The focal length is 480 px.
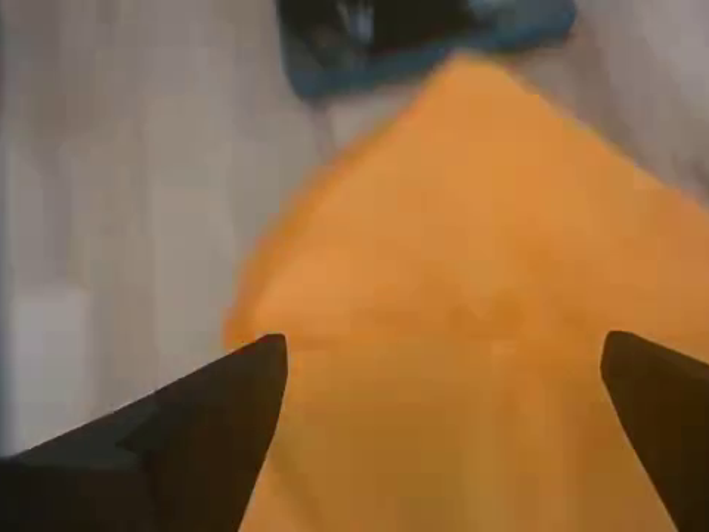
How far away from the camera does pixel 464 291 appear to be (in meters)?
0.13

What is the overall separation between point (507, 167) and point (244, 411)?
0.10 meters

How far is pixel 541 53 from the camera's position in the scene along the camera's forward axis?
16.4cm

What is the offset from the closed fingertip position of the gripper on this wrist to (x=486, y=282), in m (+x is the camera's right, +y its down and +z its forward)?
(0.016, -0.014, 0.023)

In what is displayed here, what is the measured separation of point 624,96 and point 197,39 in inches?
6.35

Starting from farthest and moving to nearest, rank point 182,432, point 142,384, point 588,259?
point 142,384
point 588,259
point 182,432

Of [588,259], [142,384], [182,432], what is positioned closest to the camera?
[182,432]

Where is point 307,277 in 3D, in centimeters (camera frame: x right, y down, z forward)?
(-1.2, 0.3, 13.2)

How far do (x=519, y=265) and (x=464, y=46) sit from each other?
0.09m

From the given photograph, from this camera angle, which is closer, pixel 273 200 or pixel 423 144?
pixel 423 144

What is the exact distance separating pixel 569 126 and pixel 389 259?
0.07m

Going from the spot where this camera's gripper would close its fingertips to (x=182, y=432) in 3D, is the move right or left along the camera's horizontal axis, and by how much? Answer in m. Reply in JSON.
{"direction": "left", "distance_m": 0.044}

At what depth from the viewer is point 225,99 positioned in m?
0.19

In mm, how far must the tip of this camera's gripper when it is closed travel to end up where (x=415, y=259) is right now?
32

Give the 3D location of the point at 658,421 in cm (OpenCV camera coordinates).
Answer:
(5.6, 2.9, 8.2)

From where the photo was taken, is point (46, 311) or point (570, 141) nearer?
point (570, 141)

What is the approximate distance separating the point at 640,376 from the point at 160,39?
206mm

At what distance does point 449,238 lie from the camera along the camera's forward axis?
0.14 m

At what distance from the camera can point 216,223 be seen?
0.573ft

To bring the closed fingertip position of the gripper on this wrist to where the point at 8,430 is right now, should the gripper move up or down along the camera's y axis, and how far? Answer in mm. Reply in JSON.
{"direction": "down", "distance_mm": 36}

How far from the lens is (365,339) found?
12.6 cm

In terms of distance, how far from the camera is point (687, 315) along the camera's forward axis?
0.12m

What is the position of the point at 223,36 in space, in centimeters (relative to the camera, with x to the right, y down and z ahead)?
(-5.0, -9.0, 19.3)

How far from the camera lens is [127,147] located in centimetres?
19.0

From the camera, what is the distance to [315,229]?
0.14 metres

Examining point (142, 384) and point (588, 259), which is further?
point (142, 384)

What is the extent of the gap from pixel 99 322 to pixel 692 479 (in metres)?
0.18
